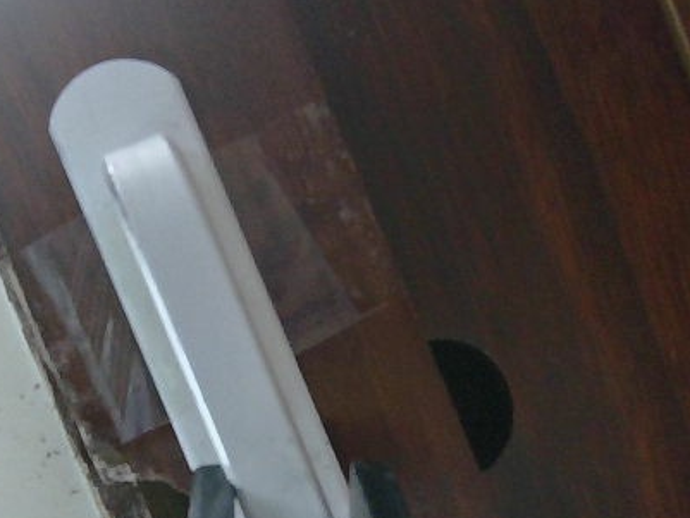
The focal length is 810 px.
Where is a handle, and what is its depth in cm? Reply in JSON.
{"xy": [224, 382], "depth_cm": 14.8}
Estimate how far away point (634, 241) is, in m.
0.22
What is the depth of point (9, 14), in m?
0.19
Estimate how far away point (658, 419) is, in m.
0.22
